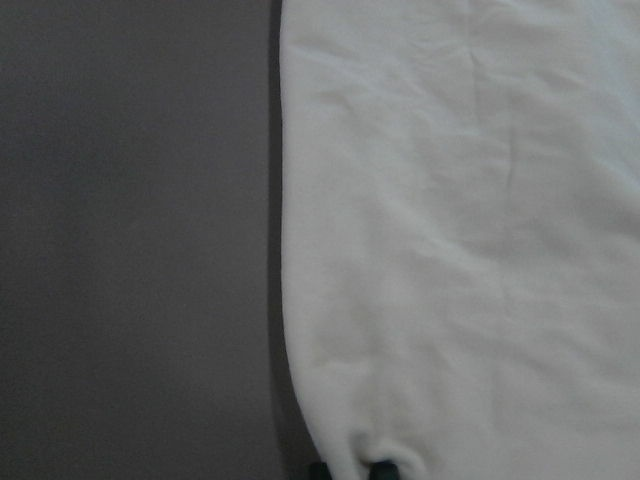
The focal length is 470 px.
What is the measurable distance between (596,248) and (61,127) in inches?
8.22

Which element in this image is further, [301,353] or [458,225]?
[458,225]

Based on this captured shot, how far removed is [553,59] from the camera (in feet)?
0.661

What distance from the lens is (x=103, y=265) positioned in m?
0.163

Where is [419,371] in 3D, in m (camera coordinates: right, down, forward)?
(0.034, 0.044, 0.158)

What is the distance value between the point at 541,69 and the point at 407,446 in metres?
0.163

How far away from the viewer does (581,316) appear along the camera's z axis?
0.172m

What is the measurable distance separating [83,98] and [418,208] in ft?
0.442

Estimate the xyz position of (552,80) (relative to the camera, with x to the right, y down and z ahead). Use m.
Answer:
(0.099, -0.069, 0.199)

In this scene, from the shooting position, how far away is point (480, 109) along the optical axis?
0.629 ft

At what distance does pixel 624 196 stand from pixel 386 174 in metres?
0.098

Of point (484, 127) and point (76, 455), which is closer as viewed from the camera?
point (76, 455)

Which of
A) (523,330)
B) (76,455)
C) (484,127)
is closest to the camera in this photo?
(76,455)

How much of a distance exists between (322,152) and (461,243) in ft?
0.206

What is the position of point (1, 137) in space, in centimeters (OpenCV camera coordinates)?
(-11.7, -3.9, 17.0)

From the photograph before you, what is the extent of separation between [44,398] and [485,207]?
0.169 metres

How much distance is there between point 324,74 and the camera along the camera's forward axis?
18.8 centimetres

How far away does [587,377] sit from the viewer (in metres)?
0.166

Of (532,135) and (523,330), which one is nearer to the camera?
(523,330)

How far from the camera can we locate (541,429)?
16.1 centimetres

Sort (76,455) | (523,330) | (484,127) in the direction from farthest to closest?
(484,127)
(523,330)
(76,455)

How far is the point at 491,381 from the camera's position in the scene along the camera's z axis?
0.162 metres

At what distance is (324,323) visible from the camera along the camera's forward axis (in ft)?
0.525
